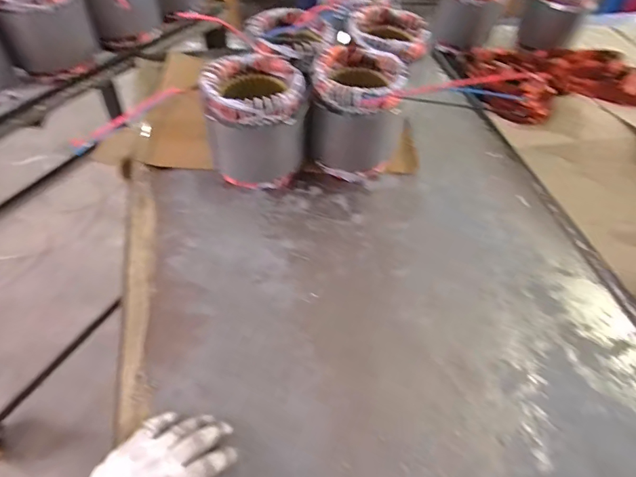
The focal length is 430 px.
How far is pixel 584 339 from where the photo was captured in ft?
1.822

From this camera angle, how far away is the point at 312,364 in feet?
1.698

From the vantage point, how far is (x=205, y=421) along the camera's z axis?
0.454 m

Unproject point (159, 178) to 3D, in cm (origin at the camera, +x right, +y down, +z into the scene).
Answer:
(-25.8, -9.7, 69.3)

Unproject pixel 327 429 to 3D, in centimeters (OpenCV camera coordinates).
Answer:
(1.0, 21.0, 46.8)

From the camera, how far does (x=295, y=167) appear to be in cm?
71.8

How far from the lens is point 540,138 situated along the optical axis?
827 millimetres

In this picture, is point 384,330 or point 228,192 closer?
point 384,330

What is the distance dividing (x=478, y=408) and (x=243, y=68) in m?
0.571

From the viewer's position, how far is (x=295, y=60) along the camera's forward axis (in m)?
0.686

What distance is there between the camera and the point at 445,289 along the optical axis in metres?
0.593

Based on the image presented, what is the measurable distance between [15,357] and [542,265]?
63.89 inches

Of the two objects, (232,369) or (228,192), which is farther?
(228,192)

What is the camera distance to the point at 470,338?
559 mm

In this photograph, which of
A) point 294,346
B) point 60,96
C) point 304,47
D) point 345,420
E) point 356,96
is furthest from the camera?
point 60,96

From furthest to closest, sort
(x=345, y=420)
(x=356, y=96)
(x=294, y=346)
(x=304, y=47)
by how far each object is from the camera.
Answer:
1. (x=304, y=47)
2. (x=356, y=96)
3. (x=294, y=346)
4. (x=345, y=420)

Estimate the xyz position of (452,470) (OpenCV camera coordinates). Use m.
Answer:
(0.142, 0.245, 0.451)

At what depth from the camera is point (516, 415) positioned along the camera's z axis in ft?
1.620

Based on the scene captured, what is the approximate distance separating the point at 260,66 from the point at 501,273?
47.4cm

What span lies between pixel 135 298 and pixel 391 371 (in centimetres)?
33.5

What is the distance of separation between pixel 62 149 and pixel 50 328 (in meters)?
0.911

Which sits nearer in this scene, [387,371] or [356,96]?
[387,371]

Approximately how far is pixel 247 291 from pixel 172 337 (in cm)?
10.9
